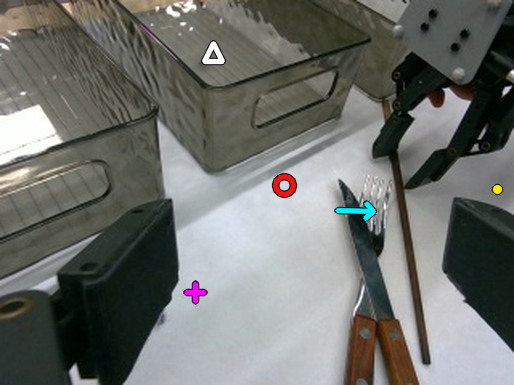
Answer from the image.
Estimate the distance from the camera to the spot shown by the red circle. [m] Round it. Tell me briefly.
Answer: Approximately 0.26 m.
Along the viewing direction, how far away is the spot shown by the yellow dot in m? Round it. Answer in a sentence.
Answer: Its depth is about 0.28 m.
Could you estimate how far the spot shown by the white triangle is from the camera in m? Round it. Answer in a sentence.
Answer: It's 0.37 m away.
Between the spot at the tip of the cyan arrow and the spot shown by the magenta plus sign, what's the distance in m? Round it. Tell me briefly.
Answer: roughly 0.14 m
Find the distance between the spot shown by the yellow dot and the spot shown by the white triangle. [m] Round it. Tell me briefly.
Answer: Close to 0.30 m.
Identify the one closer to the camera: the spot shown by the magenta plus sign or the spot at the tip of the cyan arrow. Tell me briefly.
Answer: The spot shown by the magenta plus sign.
